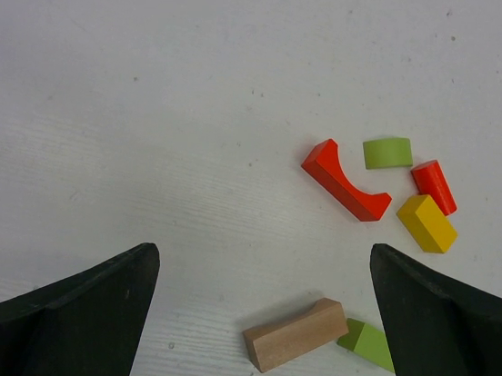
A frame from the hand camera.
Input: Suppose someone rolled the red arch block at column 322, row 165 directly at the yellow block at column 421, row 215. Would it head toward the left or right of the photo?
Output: Right.
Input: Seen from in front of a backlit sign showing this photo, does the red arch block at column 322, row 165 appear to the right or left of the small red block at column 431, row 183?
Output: Left.
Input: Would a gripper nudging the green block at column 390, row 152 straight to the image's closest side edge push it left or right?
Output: Right.
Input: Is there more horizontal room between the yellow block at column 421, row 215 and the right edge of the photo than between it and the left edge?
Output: No.
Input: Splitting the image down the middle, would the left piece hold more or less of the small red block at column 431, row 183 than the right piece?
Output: Less.
